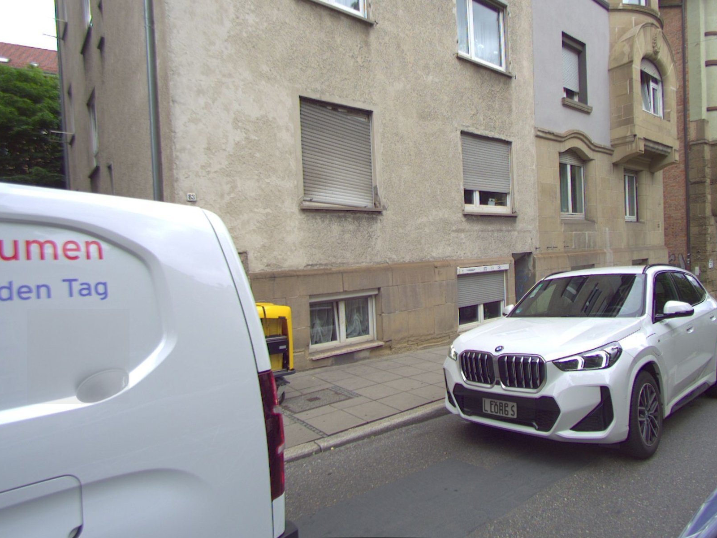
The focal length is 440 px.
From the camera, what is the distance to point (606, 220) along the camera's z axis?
1319 centimetres

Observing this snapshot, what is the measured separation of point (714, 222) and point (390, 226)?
19232mm

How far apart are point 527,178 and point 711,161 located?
1459 centimetres

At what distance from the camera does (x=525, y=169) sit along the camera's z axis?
417 inches

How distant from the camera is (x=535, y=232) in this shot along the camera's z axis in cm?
1083

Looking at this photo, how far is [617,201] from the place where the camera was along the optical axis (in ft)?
44.8

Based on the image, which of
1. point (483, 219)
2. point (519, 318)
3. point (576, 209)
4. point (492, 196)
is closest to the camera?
point (519, 318)

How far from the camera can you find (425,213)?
8.54 metres

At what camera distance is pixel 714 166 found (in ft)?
63.6

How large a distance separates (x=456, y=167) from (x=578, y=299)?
4.12 metres

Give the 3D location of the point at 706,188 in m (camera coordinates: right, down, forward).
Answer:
(15.59, -3.42, 19.07)

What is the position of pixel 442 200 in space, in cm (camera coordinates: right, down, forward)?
(171, -132, 882)

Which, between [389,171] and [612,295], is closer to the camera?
[612,295]

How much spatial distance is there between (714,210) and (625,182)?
9.16 meters

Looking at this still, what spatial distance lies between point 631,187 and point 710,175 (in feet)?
25.0

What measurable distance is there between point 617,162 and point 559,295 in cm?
1021

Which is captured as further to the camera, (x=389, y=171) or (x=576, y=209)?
(x=576, y=209)

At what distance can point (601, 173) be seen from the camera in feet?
42.8

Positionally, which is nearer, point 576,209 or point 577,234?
point 577,234

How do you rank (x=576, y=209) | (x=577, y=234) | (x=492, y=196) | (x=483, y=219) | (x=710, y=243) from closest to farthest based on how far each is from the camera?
(x=483, y=219)
(x=492, y=196)
(x=577, y=234)
(x=576, y=209)
(x=710, y=243)

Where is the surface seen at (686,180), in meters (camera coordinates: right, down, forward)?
(15.18, -3.93, 19.75)

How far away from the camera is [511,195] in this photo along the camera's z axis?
10.4 m

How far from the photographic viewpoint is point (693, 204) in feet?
64.1
